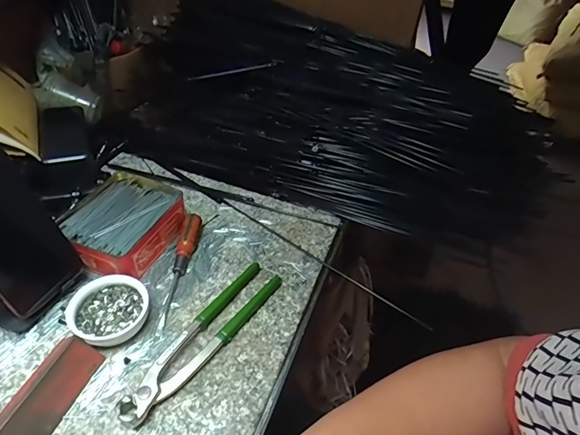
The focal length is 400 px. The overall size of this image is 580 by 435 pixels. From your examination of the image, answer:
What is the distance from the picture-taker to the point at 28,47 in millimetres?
667

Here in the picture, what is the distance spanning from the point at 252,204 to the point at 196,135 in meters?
0.16

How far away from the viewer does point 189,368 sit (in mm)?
373

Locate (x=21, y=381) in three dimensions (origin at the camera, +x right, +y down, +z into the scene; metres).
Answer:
(-0.241, 0.148, 0.360)

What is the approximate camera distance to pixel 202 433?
0.34m

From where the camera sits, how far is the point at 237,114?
2.039 ft

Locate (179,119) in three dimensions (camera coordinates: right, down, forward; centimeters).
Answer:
(-17.4, -15.5, 63.5)

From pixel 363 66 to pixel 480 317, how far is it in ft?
3.69

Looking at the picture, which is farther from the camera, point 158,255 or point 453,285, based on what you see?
point 453,285

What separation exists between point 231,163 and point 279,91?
0.463 feet

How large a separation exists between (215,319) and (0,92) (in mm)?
445

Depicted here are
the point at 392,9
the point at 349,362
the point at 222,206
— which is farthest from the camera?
the point at 349,362

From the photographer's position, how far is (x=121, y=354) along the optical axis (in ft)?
1.25

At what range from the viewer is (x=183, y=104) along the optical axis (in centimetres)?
64.2

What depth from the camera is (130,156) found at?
24.37 inches

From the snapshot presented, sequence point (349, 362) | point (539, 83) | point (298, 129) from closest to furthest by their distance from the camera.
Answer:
point (298, 129), point (349, 362), point (539, 83)

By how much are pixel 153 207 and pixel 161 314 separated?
137mm

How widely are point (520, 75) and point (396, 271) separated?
177.1 centimetres

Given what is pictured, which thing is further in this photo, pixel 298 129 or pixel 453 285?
pixel 453 285

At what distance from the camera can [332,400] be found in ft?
3.03

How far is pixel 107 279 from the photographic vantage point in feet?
1.36

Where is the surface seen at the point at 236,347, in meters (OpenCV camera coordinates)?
(-0.053, 0.129, 0.399)

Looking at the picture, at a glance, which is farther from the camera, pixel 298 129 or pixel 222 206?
pixel 298 129
